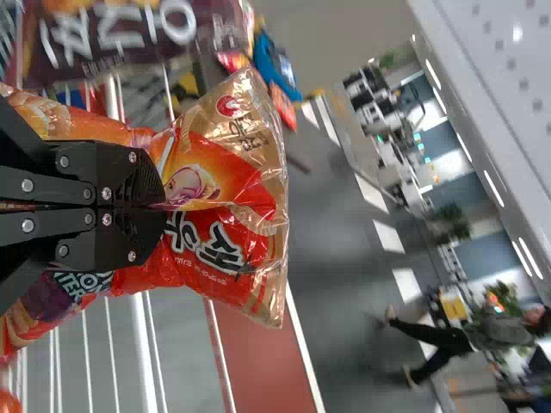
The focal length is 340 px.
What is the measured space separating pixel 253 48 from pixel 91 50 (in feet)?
4.183

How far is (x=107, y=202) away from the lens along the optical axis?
127 millimetres

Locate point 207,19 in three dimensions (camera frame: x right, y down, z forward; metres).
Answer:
(-0.075, -0.192, 0.348)

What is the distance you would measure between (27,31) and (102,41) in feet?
0.301

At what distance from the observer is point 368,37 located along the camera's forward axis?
6.582ft

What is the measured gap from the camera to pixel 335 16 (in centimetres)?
181.6

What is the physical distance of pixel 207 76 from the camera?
1.120m

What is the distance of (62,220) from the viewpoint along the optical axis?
10.6 cm

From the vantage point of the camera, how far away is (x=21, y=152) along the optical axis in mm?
99

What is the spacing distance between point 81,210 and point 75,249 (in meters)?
0.013

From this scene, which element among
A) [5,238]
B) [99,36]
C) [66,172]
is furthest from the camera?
[99,36]

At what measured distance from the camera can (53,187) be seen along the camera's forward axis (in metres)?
0.103

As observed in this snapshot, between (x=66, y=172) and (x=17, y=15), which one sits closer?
(x=66, y=172)

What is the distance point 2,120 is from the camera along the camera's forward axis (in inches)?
3.63

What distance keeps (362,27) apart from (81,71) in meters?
1.930

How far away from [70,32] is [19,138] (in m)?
0.305

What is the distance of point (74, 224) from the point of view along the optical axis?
110mm

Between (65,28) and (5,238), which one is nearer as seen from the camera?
(5,238)

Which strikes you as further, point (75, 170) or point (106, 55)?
point (106, 55)

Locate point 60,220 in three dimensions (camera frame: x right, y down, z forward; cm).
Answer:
(-6.8, 0.5, 10.5)

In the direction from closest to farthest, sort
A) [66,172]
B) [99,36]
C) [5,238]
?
1. [5,238]
2. [66,172]
3. [99,36]

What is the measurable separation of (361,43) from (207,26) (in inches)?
76.76

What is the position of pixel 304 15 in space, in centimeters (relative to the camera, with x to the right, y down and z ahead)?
(13.1, -99.5, 176.4)
